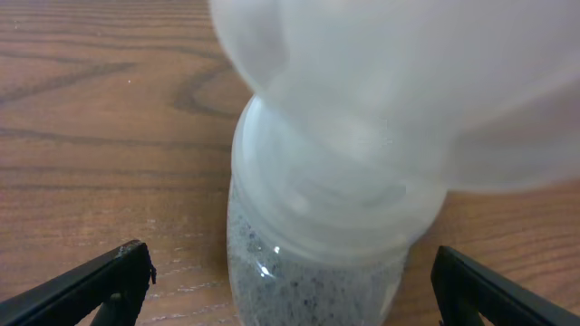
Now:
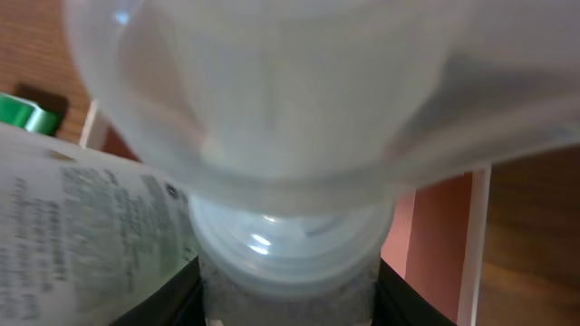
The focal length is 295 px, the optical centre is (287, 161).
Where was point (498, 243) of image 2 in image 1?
out of view
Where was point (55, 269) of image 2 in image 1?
moved
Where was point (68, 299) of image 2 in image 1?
moved
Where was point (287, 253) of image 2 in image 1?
moved
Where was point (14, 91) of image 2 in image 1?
out of view
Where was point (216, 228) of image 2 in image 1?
moved
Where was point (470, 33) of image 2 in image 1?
[60, 203]
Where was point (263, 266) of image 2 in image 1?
moved
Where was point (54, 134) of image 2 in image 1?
out of view
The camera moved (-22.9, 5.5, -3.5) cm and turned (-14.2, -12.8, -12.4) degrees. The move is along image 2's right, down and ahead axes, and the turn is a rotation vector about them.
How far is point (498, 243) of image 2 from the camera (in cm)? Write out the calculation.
In image 1: out of view, so can't triangulate
Depth ≈ 20.4 cm
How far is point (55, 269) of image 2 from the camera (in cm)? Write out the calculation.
In image 1: it moved, so can't triangulate
Depth ≈ 6.7 cm
